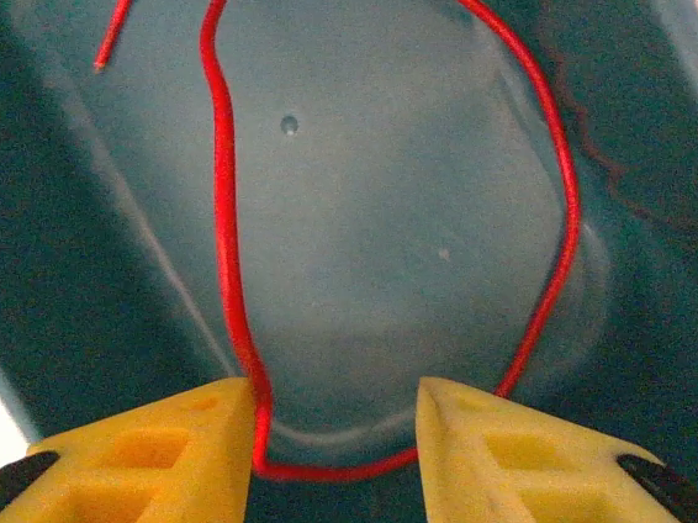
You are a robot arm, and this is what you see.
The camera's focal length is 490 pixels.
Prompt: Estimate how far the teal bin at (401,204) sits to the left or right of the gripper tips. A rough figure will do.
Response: Right 0.02 m

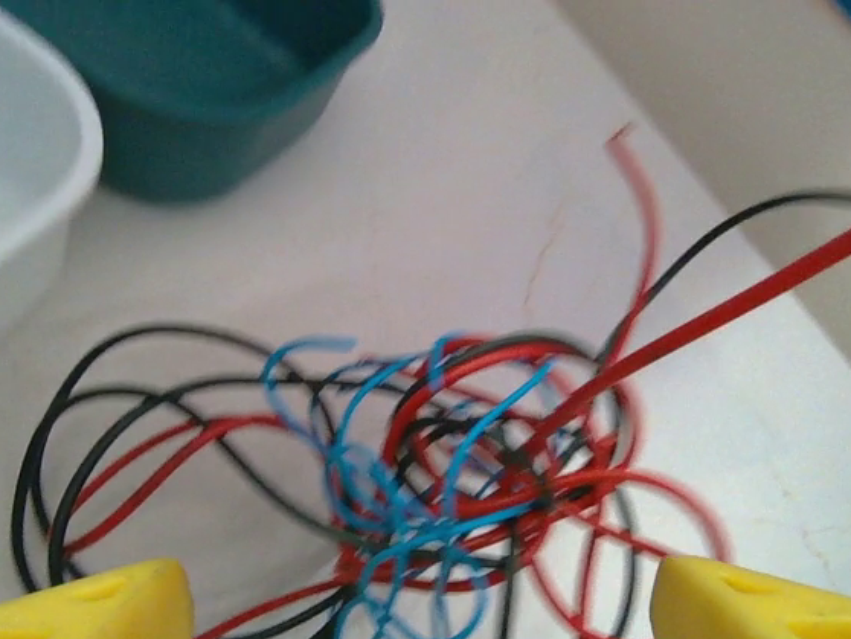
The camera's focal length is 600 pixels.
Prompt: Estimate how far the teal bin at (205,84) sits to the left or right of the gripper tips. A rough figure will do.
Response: Left 0.10 m

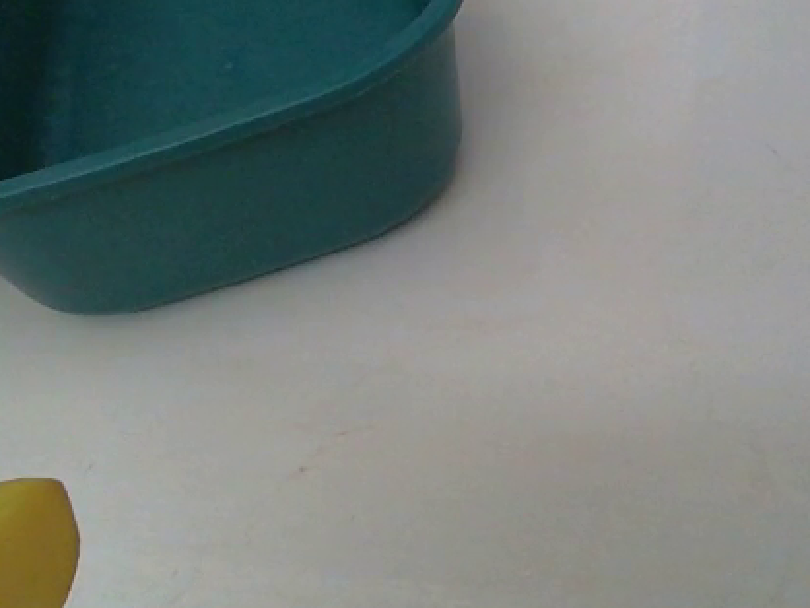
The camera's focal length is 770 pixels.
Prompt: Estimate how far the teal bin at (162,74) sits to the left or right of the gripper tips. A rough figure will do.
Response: Left 0.11 m

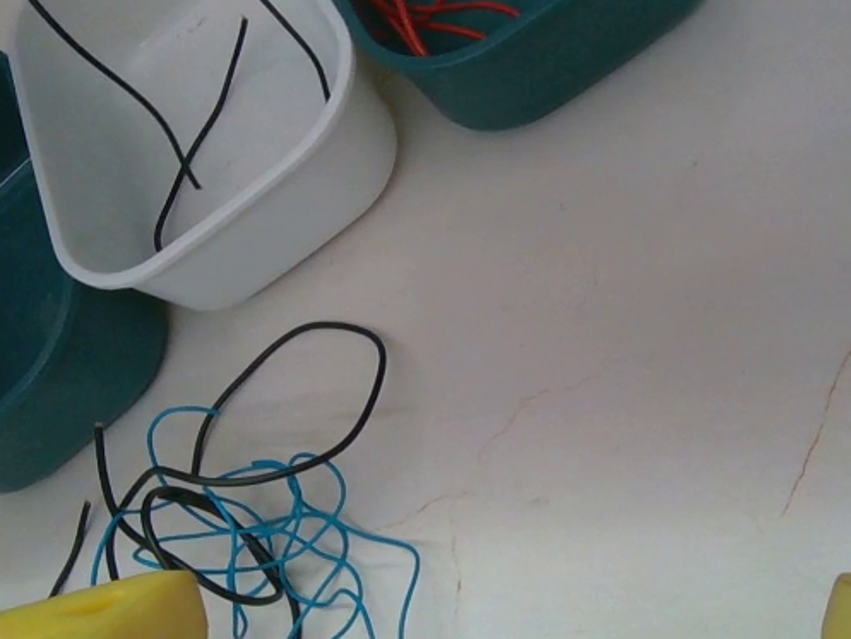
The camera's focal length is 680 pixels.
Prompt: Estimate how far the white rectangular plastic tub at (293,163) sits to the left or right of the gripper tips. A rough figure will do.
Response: Left 0.09 m

